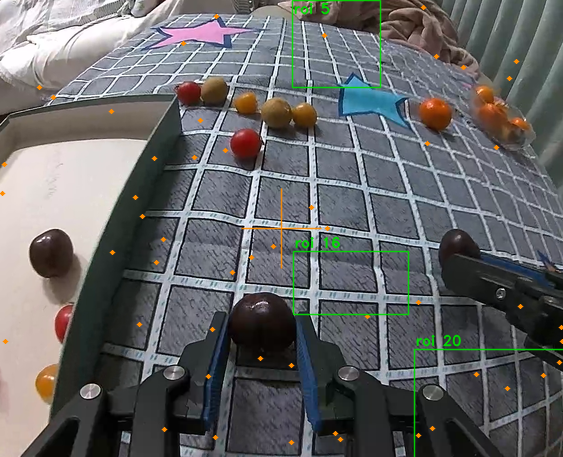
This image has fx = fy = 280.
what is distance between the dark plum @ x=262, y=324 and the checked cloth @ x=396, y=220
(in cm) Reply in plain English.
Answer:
Somewhere around 12.7 cm.
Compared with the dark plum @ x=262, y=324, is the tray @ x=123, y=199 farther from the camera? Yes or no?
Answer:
Yes
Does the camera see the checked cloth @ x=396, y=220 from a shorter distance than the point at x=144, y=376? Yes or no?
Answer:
No
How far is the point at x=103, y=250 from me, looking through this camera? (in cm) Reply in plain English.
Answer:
Looks like 11.2 cm.
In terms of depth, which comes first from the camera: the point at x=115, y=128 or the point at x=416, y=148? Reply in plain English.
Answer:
The point at x=115, y=128, I think.
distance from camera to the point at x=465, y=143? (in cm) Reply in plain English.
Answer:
The camera is 27.7 cm from the point at x=465, y=143.
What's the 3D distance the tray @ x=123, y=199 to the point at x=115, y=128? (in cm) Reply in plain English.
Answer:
About 11.7 cm.
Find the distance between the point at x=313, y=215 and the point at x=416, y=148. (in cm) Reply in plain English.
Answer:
Estimated: 15.0 cm.
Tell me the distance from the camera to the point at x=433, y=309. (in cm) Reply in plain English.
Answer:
About 14.8 cm.
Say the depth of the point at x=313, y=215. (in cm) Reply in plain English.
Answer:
Its depth is about 17.6 cm.
